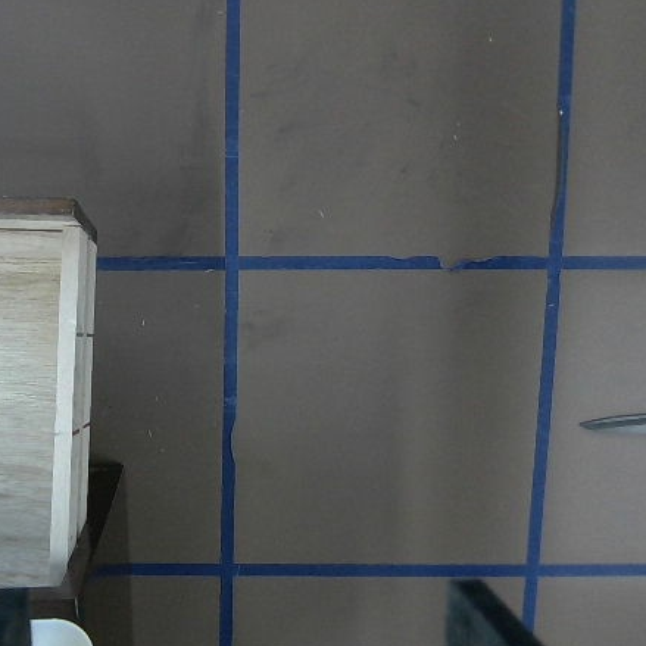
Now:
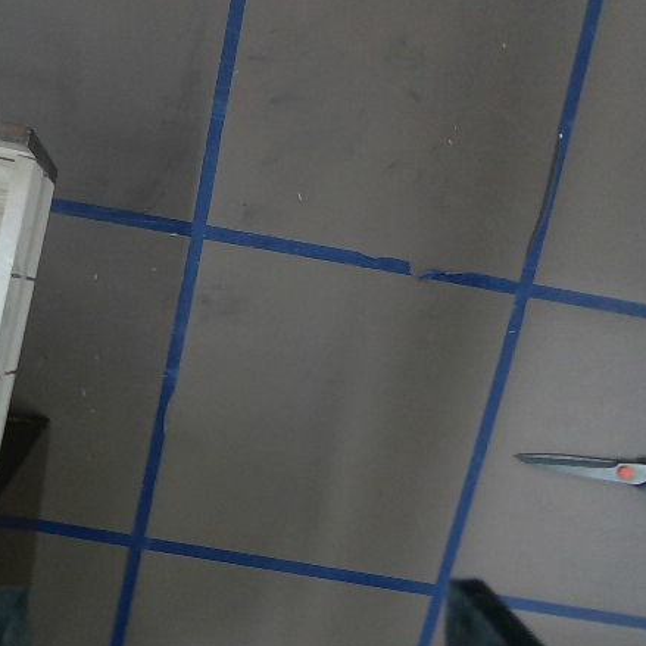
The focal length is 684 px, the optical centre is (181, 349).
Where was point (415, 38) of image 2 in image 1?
[404, 48]
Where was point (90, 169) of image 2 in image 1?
[122, 225]
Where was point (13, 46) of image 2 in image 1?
[34, 126]
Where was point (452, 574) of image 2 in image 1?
[541, 551]
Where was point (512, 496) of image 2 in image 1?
[584, 464]
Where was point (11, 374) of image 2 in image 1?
[87, 427]
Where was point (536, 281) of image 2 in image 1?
[565, 253]
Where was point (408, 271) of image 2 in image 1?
[439, 265]
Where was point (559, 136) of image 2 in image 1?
[560, 112]
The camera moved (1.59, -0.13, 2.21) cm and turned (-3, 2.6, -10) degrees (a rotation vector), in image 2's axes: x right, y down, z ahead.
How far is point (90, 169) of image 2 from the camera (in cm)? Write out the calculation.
In image 1: (122, 225)
Lens distortion: small
Corrected for the turn = (122, 225) rotated by (3, -2.6, 10) degrees = (116, 176)
Shift in x = 116 - 90 = 26 px
Pixels from centre = 116 - 181 = -65 px
Depth = (focal length * move right - pixels from centre * move ahead) / shift = (684 * 1.59 - (-65) * 2.21) / 26 = (1087.56 - (-143.65)) / 26 = 1231.21 / 26 = 47.4 cm
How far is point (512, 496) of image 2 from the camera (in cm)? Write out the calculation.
In image 1: (584, 464)
Lens distortion: small
Corrected for the turn = (584, 464) rotated by (3, -2.6, 10) degrees = (518, 488)
Shift in y = 488 - 496 = -8 px, too small to triangulate
Depth by eye ~ 51.9 cm
